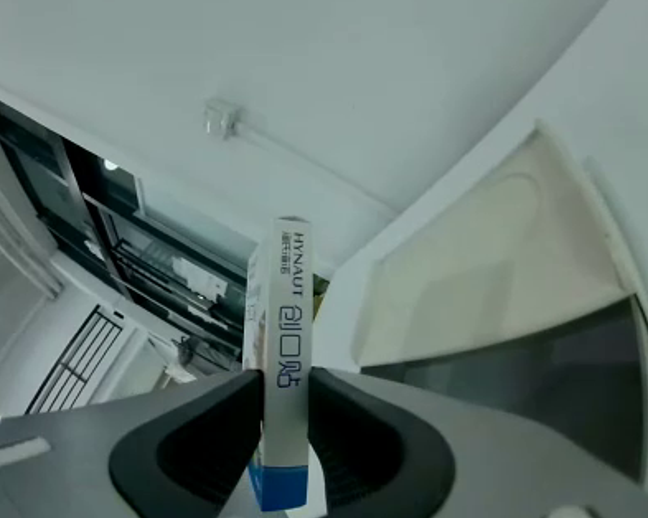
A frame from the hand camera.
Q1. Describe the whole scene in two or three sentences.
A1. Two black gripper fingers hold a narrow white box with a blue end, printed with HYNAUT and other lettering. Behind it are pale surfaces, with a dark-framed window or glass panel and a set of dark bars on the left. On the right is a large cream-coloured panel above a dark, smooth area.

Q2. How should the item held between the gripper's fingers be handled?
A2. Grip the slim box gently by its sides so that it isn't crushed.

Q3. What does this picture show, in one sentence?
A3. A gripper with two black fingers holds a slim white and blue box upright in a room with pale walls.

Q4. For this photo, is the package at (286, 329) or pixel (404, 51) closer to the camera?
A4. the package at (286, 329)

